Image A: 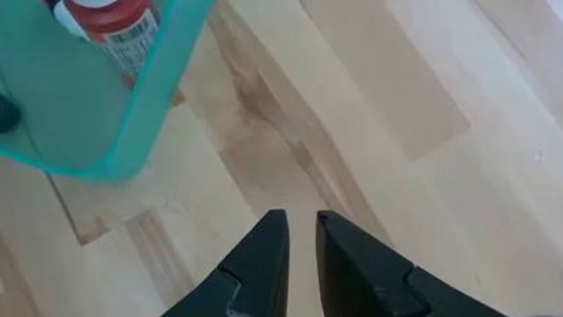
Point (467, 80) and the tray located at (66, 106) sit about 23.1 centimetres from each other.
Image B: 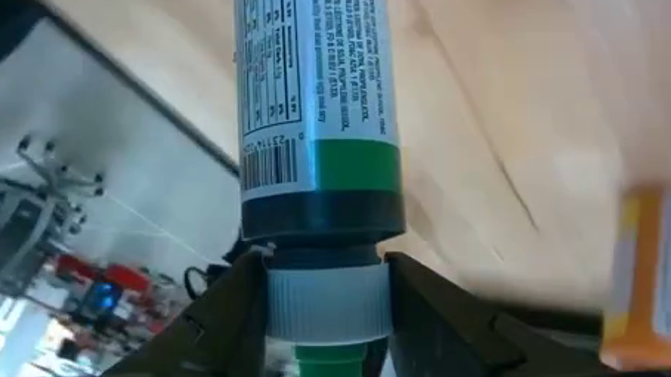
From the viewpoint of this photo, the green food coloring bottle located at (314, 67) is 9.3 centimetres away.
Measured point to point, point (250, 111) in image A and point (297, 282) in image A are 9.7 centimetres apart.
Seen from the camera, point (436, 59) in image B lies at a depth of 19.7 centimetres.
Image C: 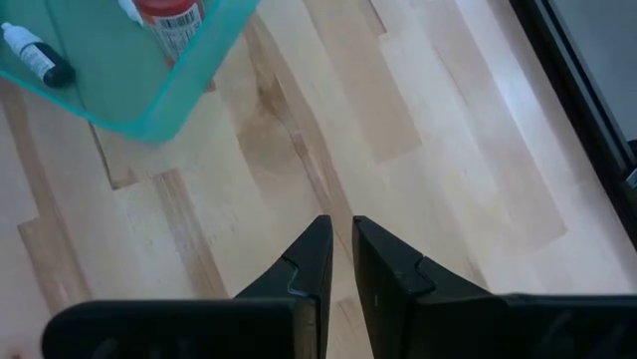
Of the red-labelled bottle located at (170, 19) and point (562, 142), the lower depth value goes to the red-labelled bottle located at (170, 19).
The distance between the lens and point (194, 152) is 22.5 centimetres.
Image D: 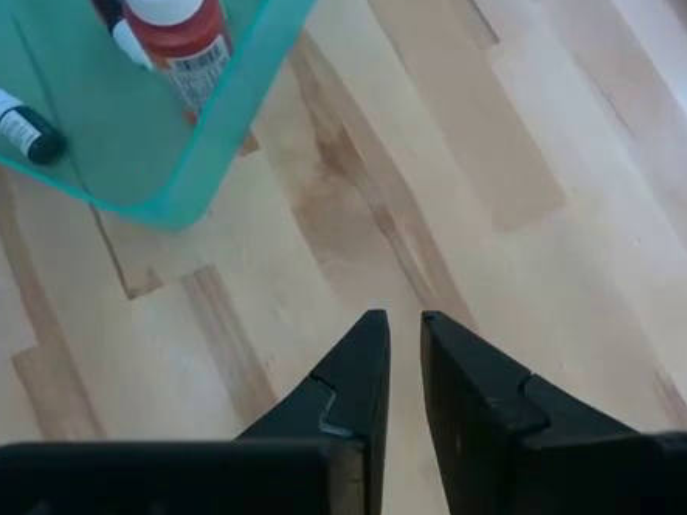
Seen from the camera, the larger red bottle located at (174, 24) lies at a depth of 17.5 centimetres.
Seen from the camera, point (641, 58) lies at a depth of 27.5 centimetres.
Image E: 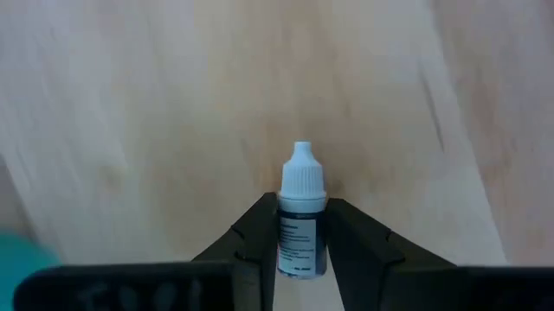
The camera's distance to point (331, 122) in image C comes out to 24.6 centimetres.
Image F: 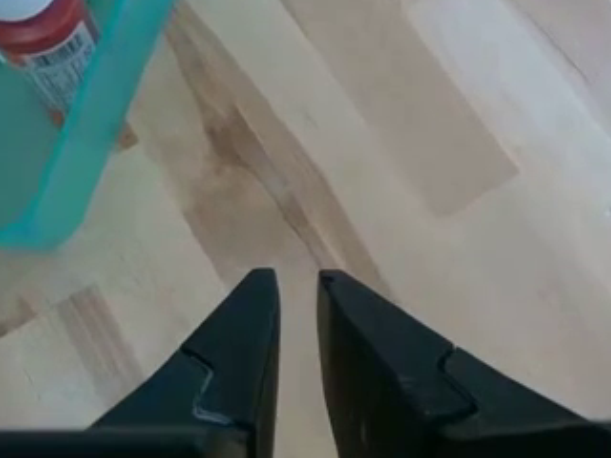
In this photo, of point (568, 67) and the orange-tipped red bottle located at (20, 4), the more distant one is point (568, 67).
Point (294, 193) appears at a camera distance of 26.2 centimetres.
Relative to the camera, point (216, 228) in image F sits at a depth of 25.6 centimetres.
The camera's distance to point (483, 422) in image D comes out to 7.2 centimetres.
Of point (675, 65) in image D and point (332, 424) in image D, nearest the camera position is point (332, 424) in image D.
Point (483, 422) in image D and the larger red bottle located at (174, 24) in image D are 16.6 centimetres apart.
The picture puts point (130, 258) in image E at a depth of 10.9 centimetres.
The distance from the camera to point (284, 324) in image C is 3.6 centimetres.
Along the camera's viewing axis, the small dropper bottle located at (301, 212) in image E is 9.6 centimetres out.
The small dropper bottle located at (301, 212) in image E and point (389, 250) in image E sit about 3.6 centimetres from each other.
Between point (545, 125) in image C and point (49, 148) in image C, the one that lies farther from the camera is point (545, 125) in image C.
